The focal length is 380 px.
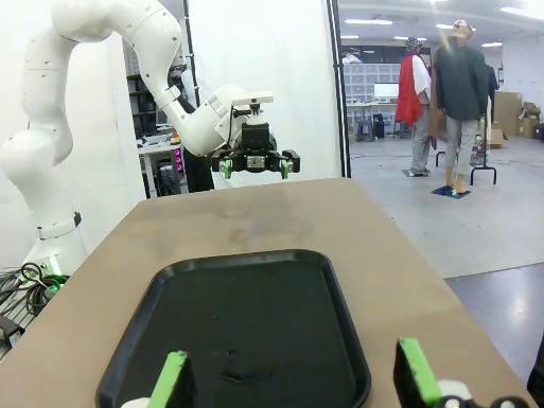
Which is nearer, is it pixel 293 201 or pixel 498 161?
pixel 293 201

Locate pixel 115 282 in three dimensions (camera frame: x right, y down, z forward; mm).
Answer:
(-253, 124, 567)

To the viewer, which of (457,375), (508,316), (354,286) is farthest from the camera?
(508,316)

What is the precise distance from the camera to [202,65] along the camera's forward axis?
7.315ft

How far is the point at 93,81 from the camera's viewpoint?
5.380 ft

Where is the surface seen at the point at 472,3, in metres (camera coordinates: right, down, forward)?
(3.135, -3.206, 4.811)

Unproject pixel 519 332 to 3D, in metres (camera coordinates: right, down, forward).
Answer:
(1.313, 0.649, 1.624)

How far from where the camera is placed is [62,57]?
2.304 feet

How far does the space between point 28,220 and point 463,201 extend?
3.68 metres

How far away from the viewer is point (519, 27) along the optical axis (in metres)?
5.38

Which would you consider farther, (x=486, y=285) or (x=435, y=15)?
(x=435, y=15)

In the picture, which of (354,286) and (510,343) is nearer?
(354,286)

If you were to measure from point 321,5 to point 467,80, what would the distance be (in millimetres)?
1786

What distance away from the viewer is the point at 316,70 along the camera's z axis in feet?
7.55

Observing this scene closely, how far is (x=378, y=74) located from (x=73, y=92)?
203.96 inches

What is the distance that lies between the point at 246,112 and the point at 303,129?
5.710ft

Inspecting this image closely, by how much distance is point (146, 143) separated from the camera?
295.7cm

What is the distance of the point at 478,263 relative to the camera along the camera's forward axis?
2.35m

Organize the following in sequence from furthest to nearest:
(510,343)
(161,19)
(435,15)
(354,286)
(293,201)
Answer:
(435,15), (510,343), (293,201), (161,19), (354,286)

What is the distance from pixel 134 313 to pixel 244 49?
209.4 centimetres

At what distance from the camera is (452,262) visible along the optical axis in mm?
2389

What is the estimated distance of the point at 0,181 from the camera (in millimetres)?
1778

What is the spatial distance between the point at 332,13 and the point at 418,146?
2339mm
